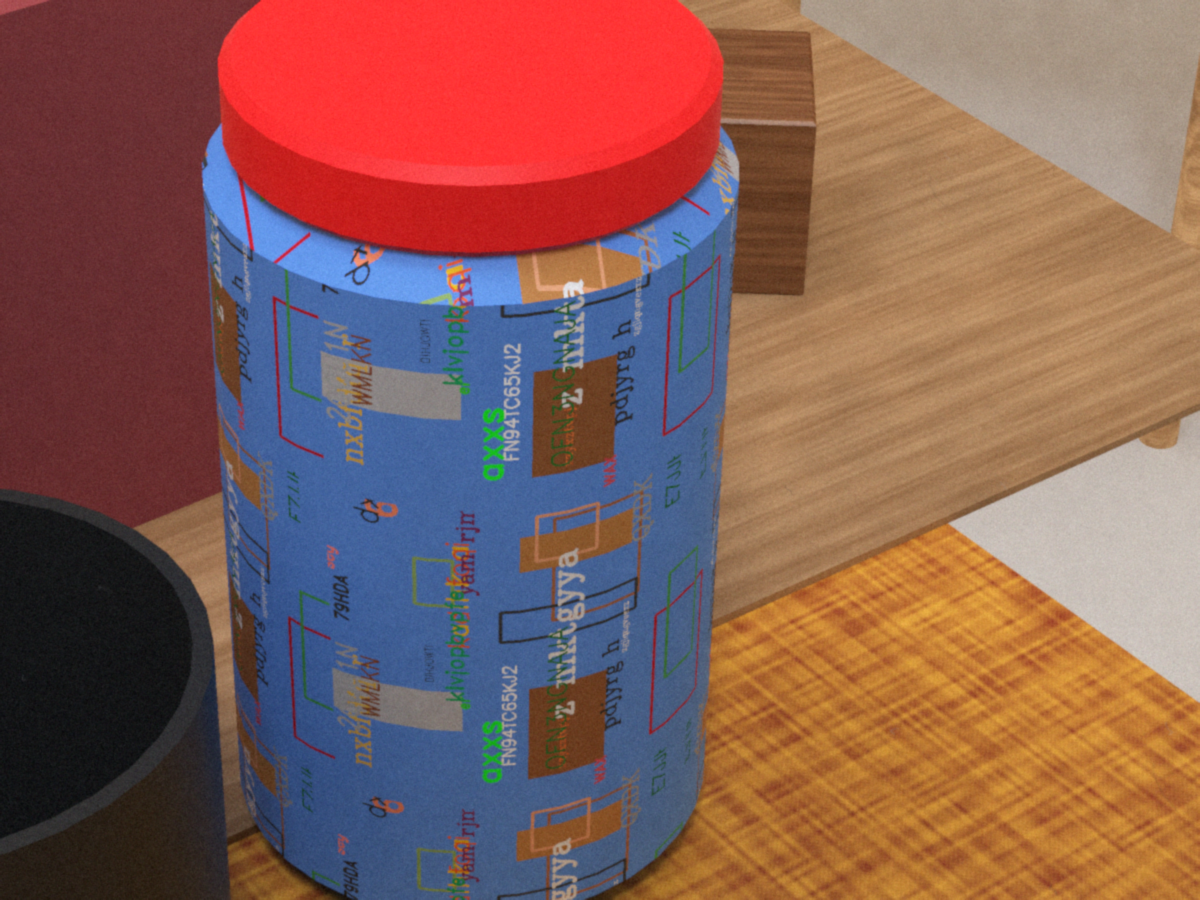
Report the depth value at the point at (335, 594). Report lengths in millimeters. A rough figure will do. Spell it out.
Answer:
four hundred fifty-one millimetres
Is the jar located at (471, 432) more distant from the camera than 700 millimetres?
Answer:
no
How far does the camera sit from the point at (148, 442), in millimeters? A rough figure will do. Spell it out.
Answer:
five hundred seventy-four millimetres
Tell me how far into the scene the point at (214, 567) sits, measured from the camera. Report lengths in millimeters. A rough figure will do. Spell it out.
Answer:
five hundred seventy-two millimetres
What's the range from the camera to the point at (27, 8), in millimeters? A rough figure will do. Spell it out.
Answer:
five hundred seven millimetres
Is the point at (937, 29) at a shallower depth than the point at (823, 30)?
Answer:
no
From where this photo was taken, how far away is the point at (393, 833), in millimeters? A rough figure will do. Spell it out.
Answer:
four hundred seventy-six millimetres
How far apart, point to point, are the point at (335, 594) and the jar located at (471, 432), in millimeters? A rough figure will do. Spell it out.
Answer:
forty-two millimetres
